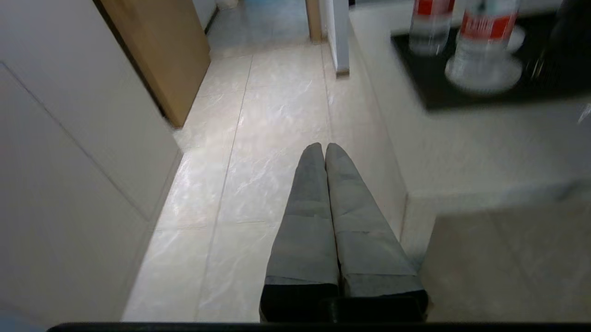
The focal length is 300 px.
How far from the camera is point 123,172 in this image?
130.5 cm

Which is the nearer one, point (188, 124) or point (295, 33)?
point (188, 124)

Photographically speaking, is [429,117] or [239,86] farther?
[239,86]

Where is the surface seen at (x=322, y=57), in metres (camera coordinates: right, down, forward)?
(0.226, -0.941, 2.511)

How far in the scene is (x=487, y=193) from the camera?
336 mm

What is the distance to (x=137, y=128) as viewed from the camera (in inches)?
57.06

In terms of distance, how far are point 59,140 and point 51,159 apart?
0.076m

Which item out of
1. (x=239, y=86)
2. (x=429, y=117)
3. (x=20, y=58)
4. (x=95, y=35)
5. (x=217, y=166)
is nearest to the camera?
(x=429, y=117)

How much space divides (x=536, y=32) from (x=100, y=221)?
1.397 metres

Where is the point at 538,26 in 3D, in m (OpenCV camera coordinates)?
(0.435, -0.257, 0.536)

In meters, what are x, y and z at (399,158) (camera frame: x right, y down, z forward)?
(0.134, -0.015, 0.390)

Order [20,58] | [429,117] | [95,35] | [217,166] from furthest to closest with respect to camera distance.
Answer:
[217,166] > [95,35] > [20,58] > [429,117]

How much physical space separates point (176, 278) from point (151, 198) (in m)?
0.443

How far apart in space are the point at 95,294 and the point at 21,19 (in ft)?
3.079

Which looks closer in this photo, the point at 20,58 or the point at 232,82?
the point at 20,58

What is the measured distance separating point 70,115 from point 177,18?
1.549 meters

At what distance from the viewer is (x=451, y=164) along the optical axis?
1.209 feet

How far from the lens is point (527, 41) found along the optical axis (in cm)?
51.0

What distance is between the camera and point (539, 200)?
340mm

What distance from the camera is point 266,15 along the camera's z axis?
3.554 metres

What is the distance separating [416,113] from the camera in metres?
0.446

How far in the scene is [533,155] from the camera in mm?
356

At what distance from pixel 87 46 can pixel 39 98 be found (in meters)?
0.347
